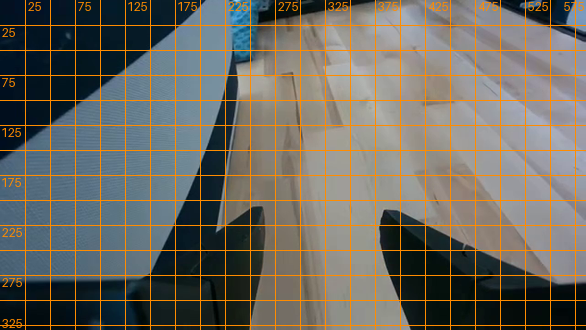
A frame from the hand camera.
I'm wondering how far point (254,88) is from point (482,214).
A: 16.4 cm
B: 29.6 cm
B: 29.6 cm
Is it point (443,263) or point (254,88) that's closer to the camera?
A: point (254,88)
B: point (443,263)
B: point (443,263)
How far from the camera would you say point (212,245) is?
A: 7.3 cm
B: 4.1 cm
A: 7.3 cm
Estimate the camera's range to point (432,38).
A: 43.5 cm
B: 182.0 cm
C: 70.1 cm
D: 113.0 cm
A: 43.5 cm
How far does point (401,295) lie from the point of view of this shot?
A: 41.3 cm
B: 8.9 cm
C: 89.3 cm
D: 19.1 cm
B: 8.9 cm
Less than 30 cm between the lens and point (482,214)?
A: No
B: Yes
B: Yes
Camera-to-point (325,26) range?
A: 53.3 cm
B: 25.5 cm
A: 53.3 cm
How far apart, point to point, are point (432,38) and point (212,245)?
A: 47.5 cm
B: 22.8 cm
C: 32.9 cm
A: 47.5 cm
